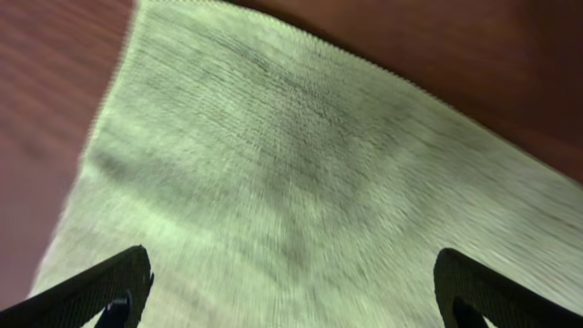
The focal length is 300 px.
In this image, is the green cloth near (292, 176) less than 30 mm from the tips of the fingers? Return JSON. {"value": false}
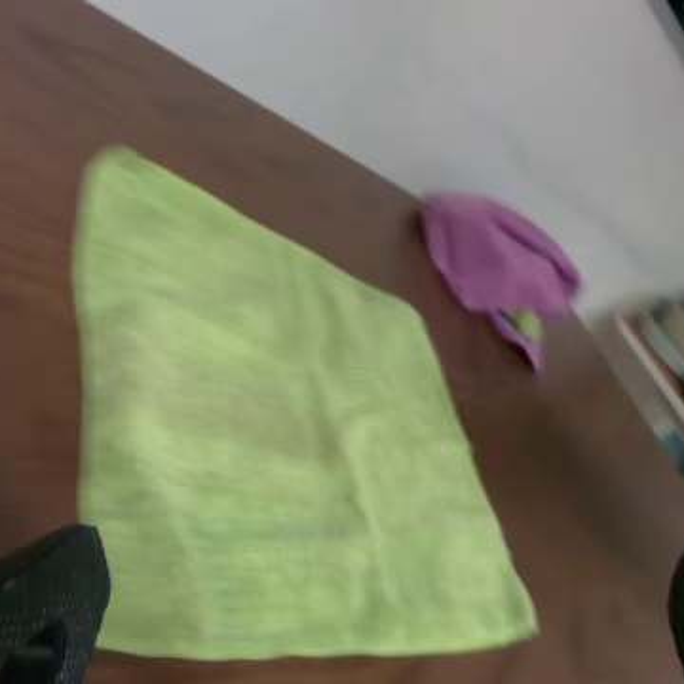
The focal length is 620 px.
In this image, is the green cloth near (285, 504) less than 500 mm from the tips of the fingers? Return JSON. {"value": true}
